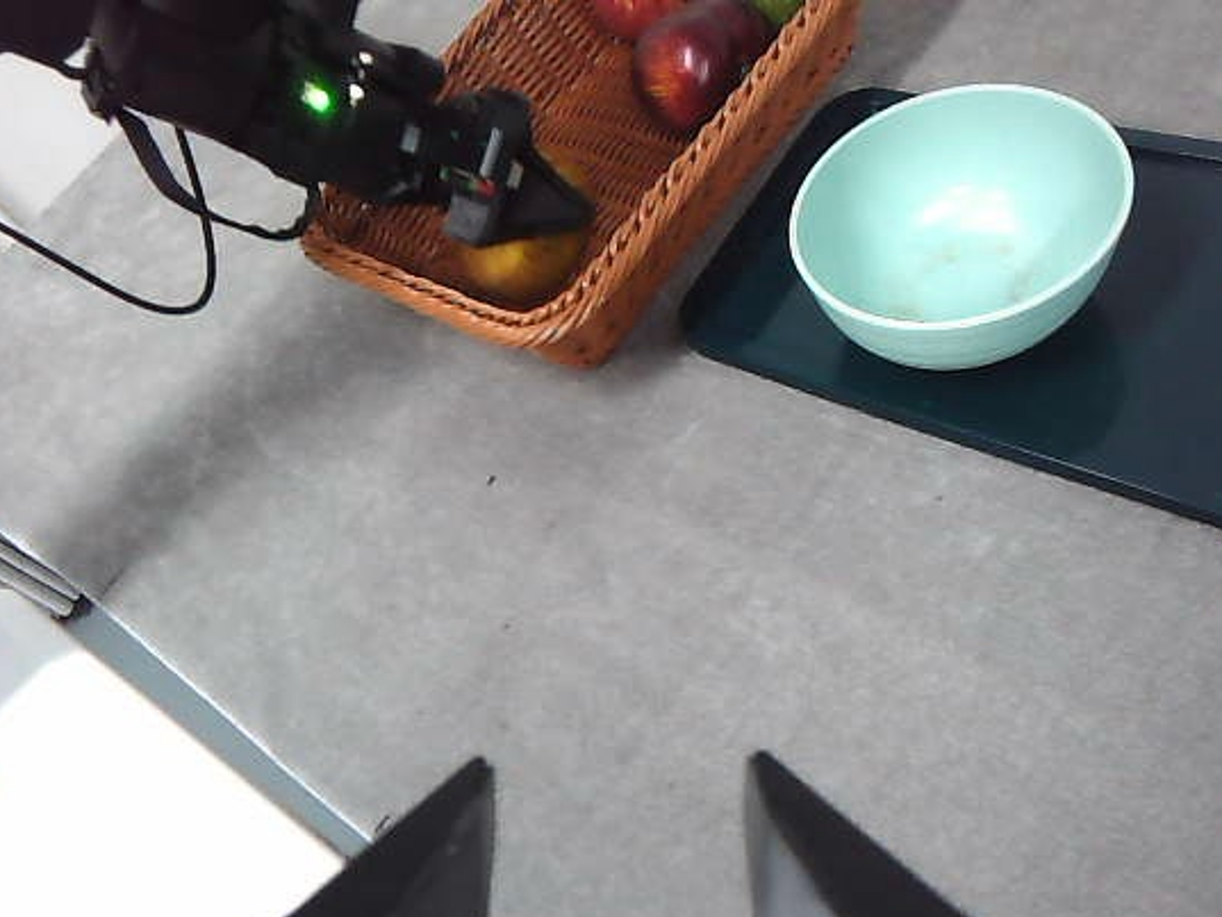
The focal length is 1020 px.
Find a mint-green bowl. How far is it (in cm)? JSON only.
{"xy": [963, 217], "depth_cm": 42.9}
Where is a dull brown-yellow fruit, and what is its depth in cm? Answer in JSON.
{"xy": [522, 271], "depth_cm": 48.4}
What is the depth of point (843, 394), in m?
0.421
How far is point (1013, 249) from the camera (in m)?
0.418
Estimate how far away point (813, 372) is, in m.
0.434
